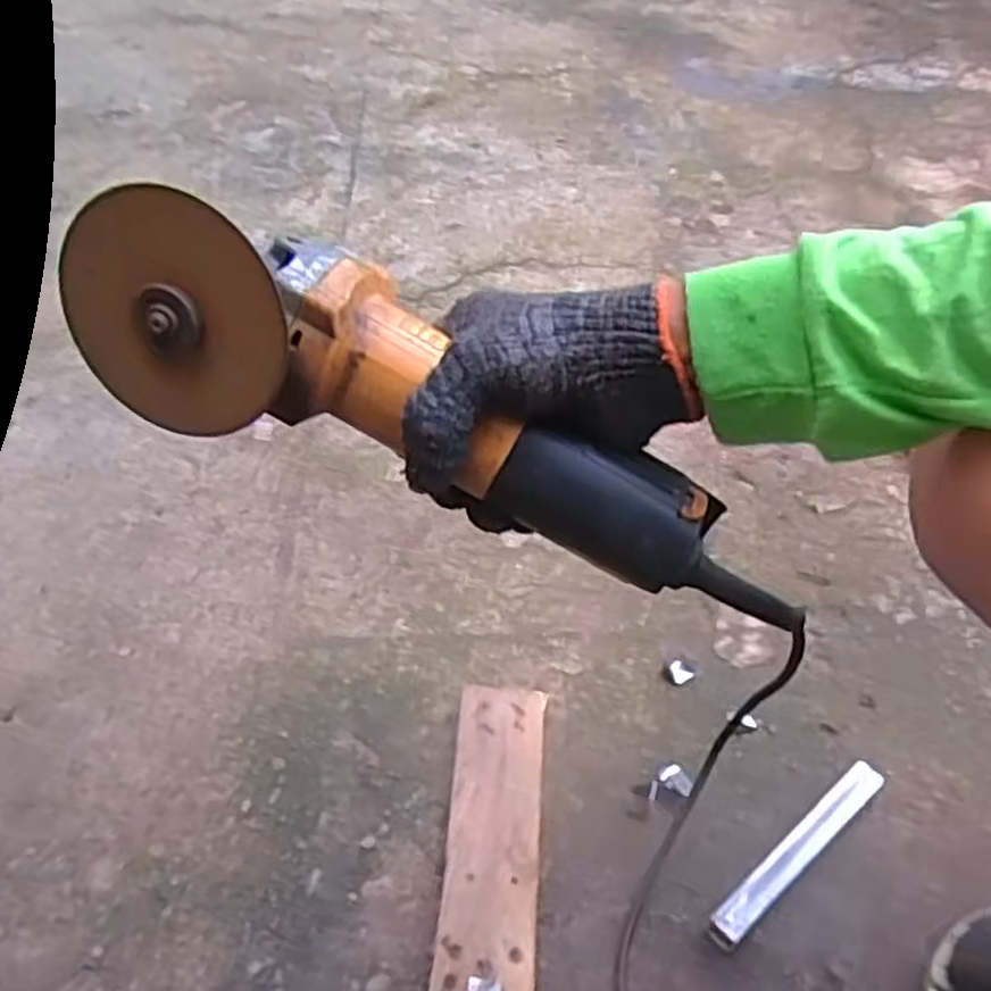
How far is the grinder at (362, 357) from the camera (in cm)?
38.2
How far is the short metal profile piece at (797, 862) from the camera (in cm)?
58.7
